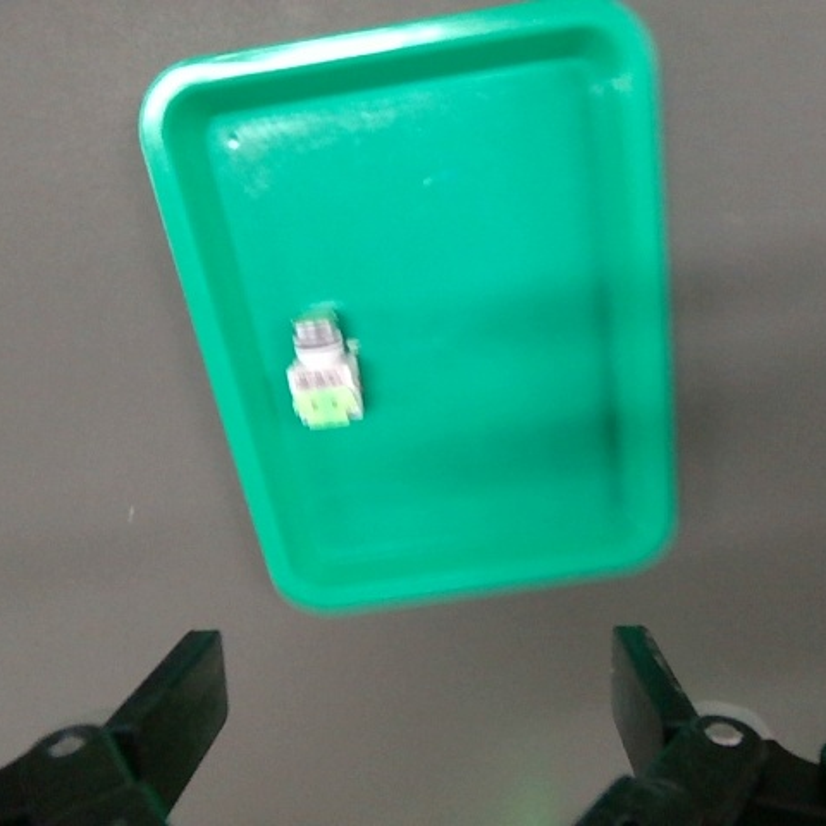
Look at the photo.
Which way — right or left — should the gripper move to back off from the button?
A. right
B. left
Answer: A. right
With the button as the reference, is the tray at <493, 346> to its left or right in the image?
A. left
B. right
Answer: B. right
